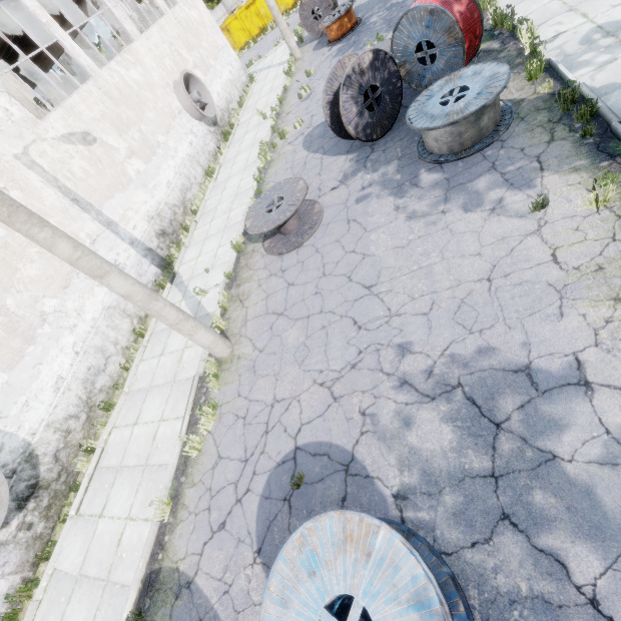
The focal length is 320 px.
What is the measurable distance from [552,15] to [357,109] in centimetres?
533

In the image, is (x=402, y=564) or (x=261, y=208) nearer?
(x=402, y=564)

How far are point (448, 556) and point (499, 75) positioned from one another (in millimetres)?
8383

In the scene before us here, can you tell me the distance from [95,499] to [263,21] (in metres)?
40.3

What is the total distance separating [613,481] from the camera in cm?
330

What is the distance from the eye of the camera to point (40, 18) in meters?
10.7

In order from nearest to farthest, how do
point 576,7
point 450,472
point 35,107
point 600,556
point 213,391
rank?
point 600,556
point 450,472
point 213,391
point 576,7
point 35,107

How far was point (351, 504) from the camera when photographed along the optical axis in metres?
4.48

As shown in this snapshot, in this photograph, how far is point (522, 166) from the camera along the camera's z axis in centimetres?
612

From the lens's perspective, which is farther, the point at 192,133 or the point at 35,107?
the point at 192,133

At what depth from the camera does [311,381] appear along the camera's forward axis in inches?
236

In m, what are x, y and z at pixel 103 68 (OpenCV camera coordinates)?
(-8.02, -9.36, 12.46)

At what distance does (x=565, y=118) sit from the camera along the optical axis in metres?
6.21

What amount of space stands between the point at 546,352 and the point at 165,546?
6.95m

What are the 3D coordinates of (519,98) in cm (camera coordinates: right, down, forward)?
(463, -470, 720)

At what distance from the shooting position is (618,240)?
178 inches

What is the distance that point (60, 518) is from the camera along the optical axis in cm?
731

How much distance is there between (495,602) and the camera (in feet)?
10.7

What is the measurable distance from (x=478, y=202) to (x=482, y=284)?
6.45 ft

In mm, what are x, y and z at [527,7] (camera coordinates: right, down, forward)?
(6038, -8434, 9056)

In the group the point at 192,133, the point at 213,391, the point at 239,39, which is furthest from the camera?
the point at 239,39

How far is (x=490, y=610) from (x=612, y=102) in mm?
8094
